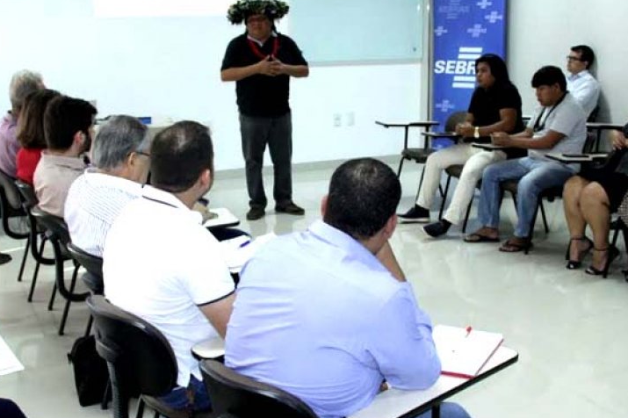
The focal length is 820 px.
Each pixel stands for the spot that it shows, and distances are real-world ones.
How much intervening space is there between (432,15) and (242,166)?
8.32ft

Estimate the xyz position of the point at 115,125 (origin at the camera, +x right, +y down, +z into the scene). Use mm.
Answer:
(-815, -344, 3368)

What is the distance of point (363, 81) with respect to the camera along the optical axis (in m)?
8.49

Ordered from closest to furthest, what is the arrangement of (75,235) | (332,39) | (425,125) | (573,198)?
(75,235) < (573,198) < (425,125) < (332,39)

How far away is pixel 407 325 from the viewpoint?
1.85m

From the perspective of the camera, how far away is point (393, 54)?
8567mm

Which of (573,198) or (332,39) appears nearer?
(573,198)

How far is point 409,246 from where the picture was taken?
5.68 meters

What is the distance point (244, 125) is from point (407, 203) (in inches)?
61.1

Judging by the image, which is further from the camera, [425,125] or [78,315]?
[425,125]

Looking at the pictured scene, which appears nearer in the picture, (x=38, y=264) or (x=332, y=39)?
(x=38, y=264)

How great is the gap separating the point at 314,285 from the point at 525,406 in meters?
1.80

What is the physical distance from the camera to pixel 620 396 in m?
3.37

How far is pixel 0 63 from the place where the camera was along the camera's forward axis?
6.77 metres

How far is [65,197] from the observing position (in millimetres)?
3949

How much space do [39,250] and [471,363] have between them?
3187 mm

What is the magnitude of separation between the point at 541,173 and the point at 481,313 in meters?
1.40

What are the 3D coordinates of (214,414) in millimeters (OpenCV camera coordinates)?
(-251, 522, 2064)

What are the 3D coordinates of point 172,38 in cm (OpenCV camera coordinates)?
(-129, -155, 748)

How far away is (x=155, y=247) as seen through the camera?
7.57 ft

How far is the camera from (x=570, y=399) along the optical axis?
3350 millimetres

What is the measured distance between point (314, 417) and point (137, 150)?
6.23 feet

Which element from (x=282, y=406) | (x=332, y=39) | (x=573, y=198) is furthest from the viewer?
(x=332, y=39)
